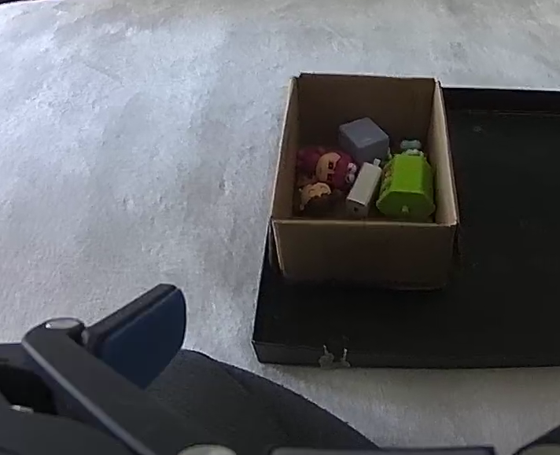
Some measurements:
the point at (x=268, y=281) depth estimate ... 0.519 m
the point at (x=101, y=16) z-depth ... 0.923 m
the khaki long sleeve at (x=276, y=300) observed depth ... khaki long sleeve not found
